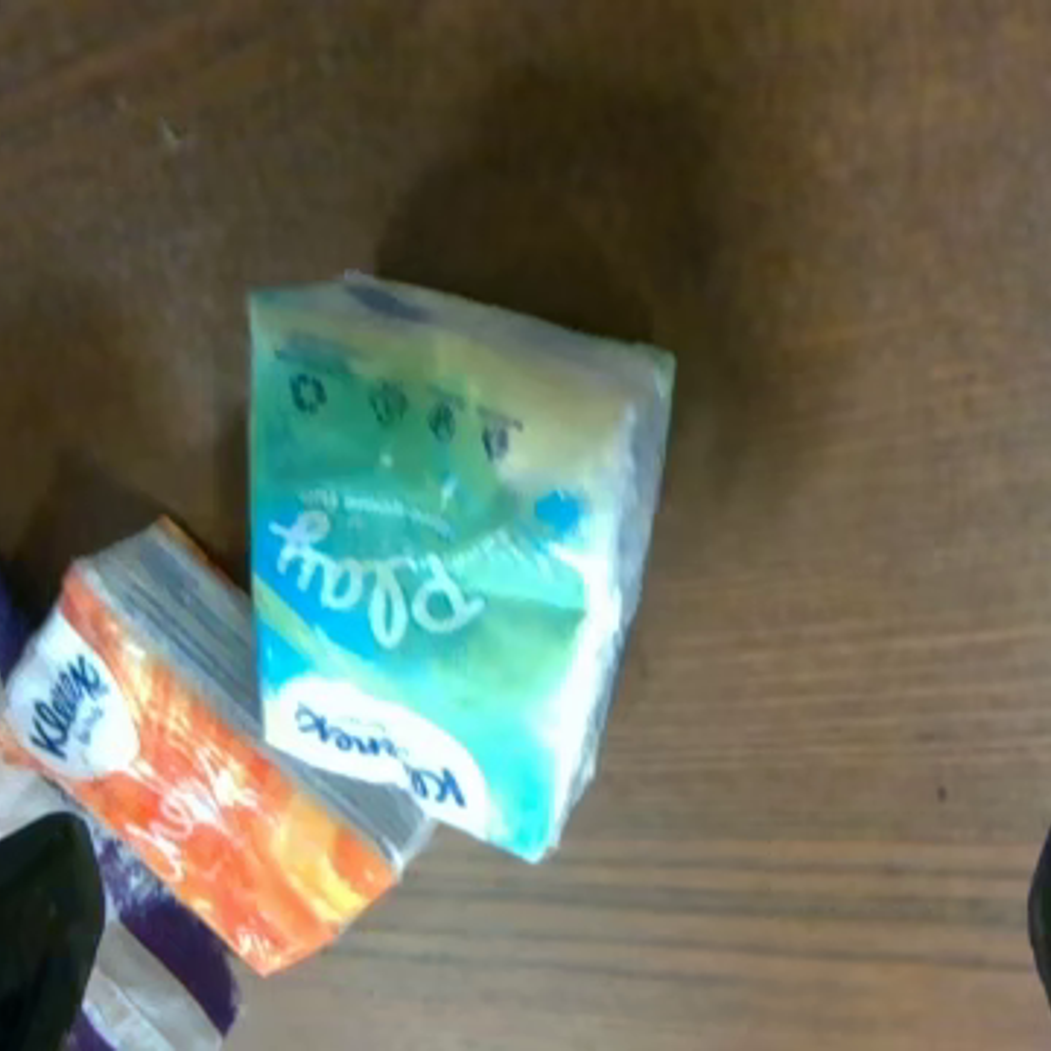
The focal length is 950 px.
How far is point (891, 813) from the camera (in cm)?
15.1
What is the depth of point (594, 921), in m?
0.183
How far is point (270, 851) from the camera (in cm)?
16.3
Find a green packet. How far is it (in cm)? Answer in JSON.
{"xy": [459, 421], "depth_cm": 11.0}
